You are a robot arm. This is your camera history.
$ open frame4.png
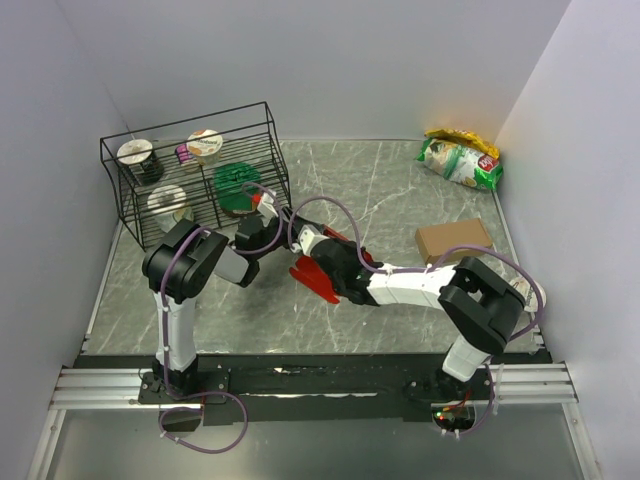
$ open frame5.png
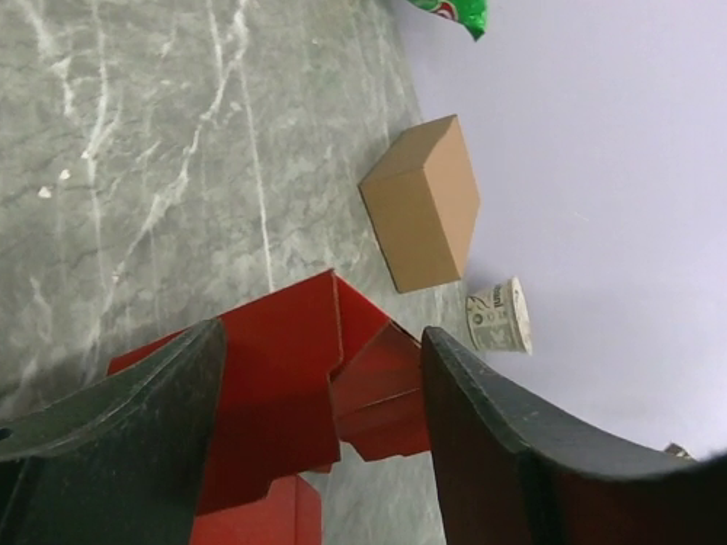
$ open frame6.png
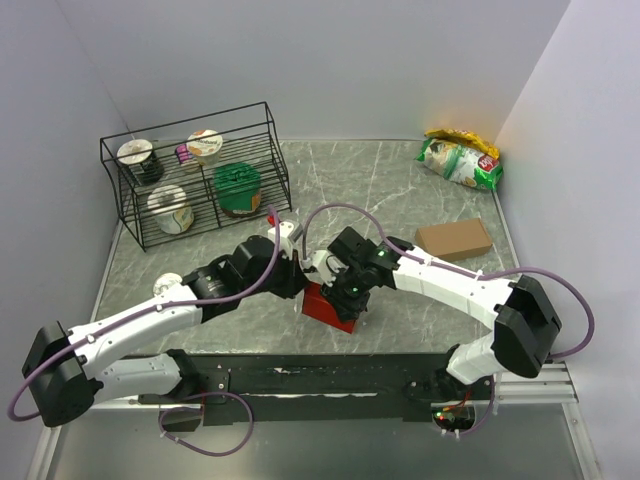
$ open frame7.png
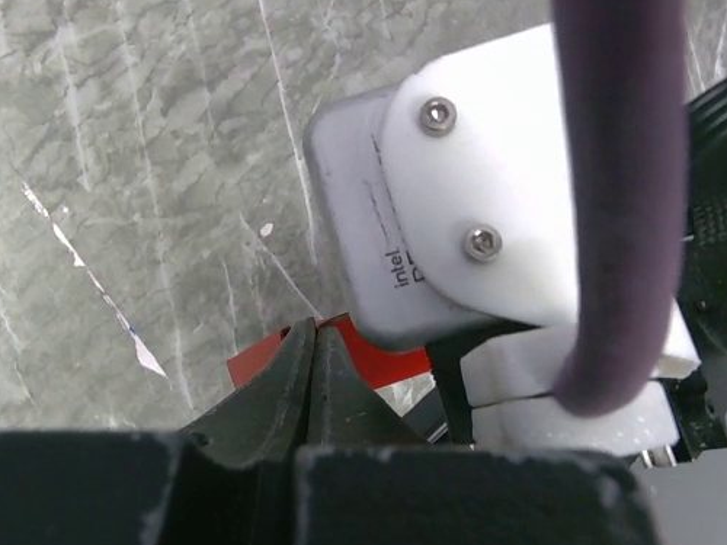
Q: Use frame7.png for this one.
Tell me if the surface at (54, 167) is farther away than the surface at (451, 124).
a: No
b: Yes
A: b
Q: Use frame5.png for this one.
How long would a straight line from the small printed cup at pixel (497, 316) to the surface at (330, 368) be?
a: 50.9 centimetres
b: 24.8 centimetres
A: a
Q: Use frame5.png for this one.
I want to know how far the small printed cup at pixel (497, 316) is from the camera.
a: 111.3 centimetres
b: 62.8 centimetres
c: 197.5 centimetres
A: b
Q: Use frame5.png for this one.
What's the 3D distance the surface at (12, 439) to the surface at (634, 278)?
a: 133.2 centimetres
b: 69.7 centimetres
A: b
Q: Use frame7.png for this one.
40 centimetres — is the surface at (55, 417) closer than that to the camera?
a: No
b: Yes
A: b
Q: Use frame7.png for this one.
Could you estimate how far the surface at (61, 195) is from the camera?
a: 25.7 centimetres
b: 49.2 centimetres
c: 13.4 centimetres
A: a
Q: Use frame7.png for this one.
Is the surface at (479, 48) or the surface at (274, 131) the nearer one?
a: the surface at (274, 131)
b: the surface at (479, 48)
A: b
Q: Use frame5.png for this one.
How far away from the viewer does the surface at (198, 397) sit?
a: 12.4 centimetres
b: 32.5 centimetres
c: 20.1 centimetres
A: a
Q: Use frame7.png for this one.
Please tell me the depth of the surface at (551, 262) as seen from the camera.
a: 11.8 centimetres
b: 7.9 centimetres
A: b
